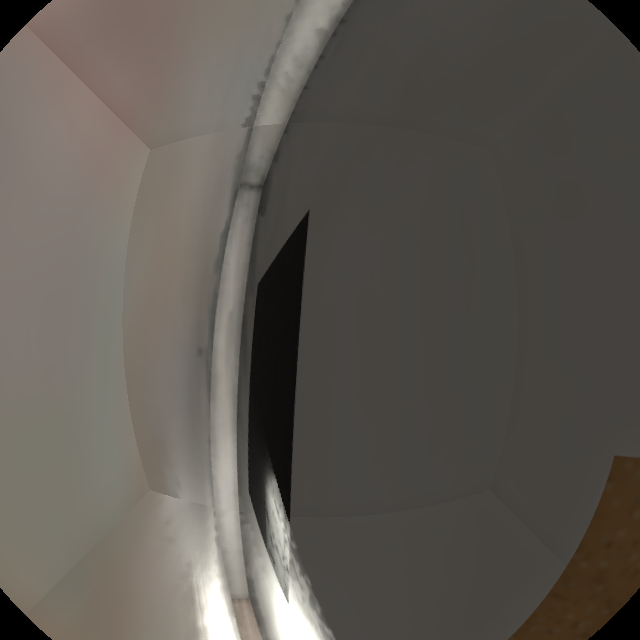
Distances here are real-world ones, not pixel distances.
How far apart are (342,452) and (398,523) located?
6.8 cm

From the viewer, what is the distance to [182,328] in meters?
0.21

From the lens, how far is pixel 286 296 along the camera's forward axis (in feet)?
1.13

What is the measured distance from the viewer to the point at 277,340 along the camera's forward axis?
0.37 m

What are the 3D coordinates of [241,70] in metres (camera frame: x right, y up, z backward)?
(-0.073, 0.233, -0.144)

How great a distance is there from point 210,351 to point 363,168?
2.617ft

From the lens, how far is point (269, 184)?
83.2 cm

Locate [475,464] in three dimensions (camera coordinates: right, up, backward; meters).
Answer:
(0.055, -0.051, -0.067)

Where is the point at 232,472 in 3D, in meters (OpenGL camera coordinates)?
(-0.408, -0.712, -0.976)

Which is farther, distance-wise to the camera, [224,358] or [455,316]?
[224,358]

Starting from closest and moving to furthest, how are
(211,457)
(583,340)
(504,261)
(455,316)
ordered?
(583,340)
(504,261)
(455,316)
(211,457)

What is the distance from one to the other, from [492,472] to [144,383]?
150 mm

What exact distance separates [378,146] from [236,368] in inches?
40.93

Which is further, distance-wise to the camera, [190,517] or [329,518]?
[190,517]

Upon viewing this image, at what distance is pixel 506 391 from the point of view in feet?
0.21

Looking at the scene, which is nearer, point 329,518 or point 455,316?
point 455,316

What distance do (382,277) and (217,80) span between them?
6.51 inches

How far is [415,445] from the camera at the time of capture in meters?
0.10

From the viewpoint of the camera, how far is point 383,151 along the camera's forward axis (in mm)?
143

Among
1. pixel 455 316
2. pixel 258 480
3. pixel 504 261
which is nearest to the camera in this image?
pixel 504 261

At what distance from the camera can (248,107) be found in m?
0.33

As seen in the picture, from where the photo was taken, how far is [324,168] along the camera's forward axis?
25.6 centimetres

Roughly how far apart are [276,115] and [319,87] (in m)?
0.45
